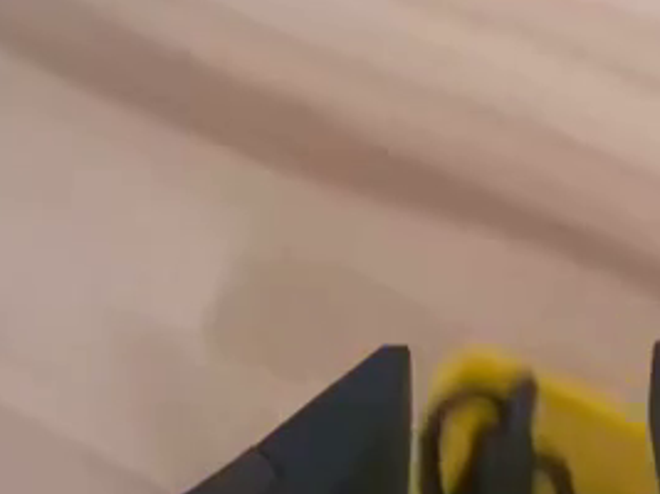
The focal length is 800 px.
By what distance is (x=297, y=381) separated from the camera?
0.271m

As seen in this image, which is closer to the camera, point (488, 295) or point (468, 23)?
point (488, 295)

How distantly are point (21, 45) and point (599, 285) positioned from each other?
0.237m

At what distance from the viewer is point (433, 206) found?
0.937ft

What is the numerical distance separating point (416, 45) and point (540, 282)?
0.106m

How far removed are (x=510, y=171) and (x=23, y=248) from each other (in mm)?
173

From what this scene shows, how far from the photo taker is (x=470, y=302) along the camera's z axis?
271 millimetres

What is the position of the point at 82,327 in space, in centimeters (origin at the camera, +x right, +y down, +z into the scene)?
(-8.1, 2.7, 28.7)

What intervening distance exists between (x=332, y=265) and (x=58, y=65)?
0.443 ft

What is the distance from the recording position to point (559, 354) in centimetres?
26.1

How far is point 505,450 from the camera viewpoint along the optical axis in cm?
19.4

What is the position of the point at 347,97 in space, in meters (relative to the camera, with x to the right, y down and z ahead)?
(0.008, -0.056, 0.305)

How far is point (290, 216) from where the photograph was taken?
0.291 meters

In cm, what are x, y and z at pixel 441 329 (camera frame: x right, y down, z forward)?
(3.8, 2.8, 27.0)

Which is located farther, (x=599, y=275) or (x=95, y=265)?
(x=95, y=265)

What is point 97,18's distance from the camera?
1.087 feet

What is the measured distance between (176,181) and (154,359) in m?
0.065

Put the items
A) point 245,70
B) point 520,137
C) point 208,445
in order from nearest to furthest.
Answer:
point 208,445
point 520,137
point 245,70

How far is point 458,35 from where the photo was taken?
308 mm

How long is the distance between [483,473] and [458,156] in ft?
0.433

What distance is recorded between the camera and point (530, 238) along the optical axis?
0.277m

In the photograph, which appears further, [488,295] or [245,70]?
[245,70]

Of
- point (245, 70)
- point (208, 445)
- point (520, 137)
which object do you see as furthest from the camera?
point (245, 70)
